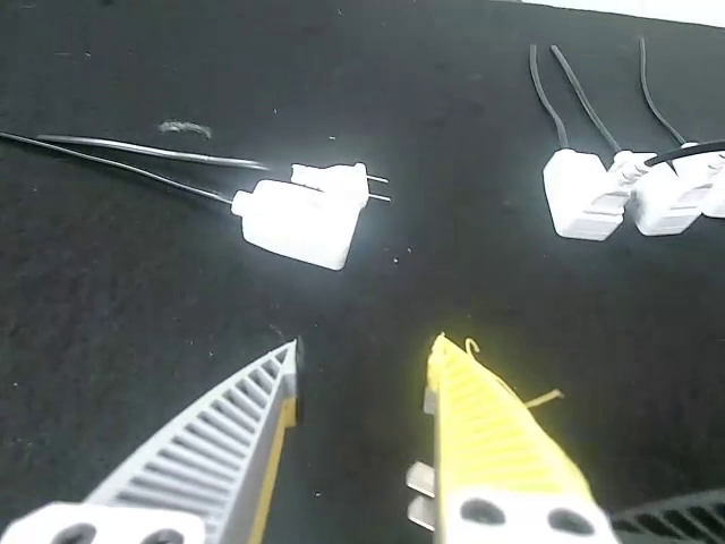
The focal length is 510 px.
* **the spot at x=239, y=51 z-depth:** 31.5 centimeters
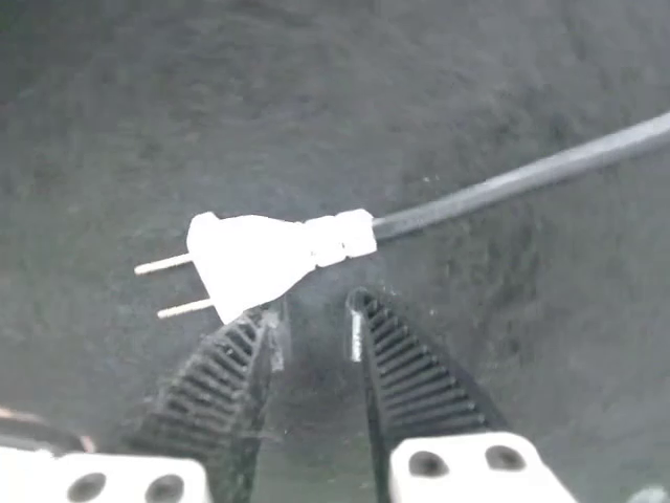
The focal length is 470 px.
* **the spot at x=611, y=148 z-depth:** 11.1 centimeters
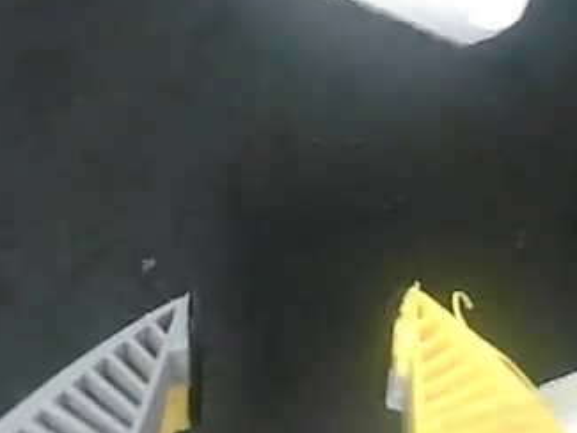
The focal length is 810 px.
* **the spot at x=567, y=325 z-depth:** 14.7 centimeters
